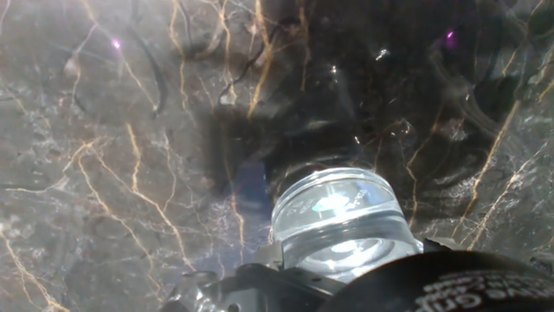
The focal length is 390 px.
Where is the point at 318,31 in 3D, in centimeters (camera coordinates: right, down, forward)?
(1.4, -5.1, 15.6)

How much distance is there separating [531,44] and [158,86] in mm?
164

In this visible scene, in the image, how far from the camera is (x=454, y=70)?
179mm

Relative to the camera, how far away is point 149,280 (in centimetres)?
26.1

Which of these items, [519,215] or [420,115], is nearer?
[420,115]

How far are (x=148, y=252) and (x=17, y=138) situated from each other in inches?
3.99

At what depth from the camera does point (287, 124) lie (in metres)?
0.186

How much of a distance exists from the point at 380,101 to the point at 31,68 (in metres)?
0.146

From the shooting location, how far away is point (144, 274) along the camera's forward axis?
25.5cm

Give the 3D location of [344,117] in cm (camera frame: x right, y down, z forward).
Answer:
(3.0, -2.0, 18.9)

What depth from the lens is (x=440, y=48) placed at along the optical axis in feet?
0.557

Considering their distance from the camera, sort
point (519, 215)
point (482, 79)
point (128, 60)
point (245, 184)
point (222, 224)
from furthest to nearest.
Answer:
point (519, 215), point (222, 224), point (245, 184), point (482, 79), point (128, 60)

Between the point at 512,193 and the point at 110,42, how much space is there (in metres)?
0.246

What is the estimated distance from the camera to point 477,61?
7.00 inches

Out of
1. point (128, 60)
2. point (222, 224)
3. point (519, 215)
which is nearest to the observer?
point (128, 60)

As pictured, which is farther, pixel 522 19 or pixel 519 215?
pixel 519 215

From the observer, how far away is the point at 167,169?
195 mm

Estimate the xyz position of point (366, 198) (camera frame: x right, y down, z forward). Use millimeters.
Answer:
(42, 20, 197)

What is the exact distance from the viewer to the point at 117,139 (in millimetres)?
178

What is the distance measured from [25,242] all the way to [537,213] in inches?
12.80

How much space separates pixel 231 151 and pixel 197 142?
0.67 inches

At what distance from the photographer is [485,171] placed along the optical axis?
9.18 inches

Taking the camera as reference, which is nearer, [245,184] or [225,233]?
[245,184]
